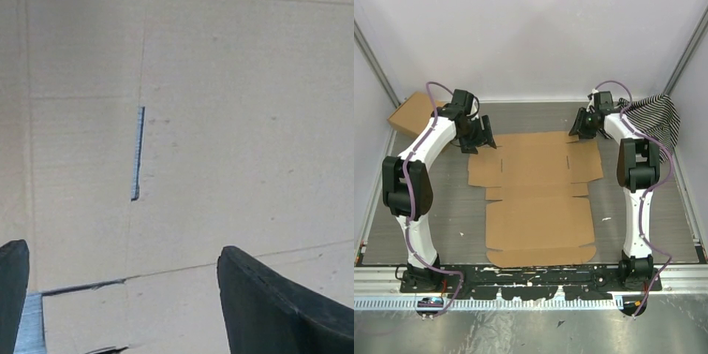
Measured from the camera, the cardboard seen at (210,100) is 25.8 centimetres away.
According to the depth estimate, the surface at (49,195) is 23.7 centimetres from the camera.
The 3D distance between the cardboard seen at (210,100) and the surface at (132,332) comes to 18.0 centimetres.
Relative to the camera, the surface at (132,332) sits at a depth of 31.1 centimetres.
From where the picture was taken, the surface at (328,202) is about 34.3 centimetres away.
